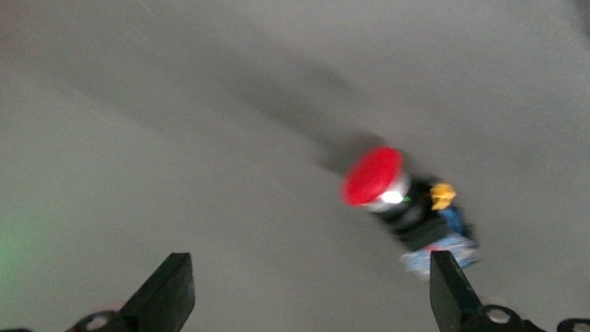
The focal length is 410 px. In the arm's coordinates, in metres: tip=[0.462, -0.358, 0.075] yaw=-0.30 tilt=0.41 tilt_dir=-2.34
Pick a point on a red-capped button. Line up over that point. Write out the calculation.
Red-capped button: pixel (371, 175)
Going straight down, the gripper lands at: (342, 186)
Gap right in the image: about 0.017 m
Gap up in the image: about 0.010 m
Image right, in the arm's axes = (cos(yaw), sin(yaw)) = (cos(-0.30), sin(-0.30)) = (0.955, -0.296)
Image up, in the arm's axes = (-sin(yaw), cos(yaw)) = (0.296, 0.955)
Move = gap right * image right + gap up * image up = 0.017 * (0.955, -0.296) + 0.010 * (0.296, 0.955) = (0.019, 0.005) m
New position = tip + move = (0.462, -0.358) + (0.019, 0.005) = (0.481, -0.353) m
Length of the move = sqrt(0.019^2 + 0.005^2) = 0.01965 m
Already lined up (within 0.02 m)? 0.01965 < 0.02, so yes
